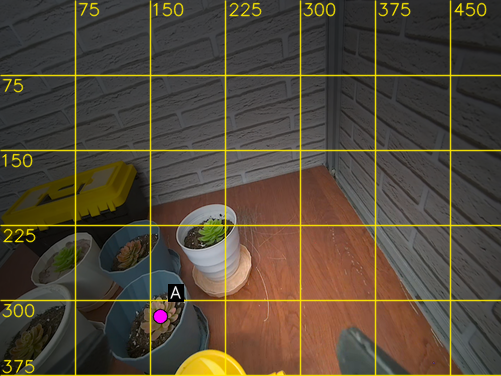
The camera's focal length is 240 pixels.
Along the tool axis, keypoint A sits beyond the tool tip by 8.2 in.
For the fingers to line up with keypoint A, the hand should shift 4.3 in to the left.
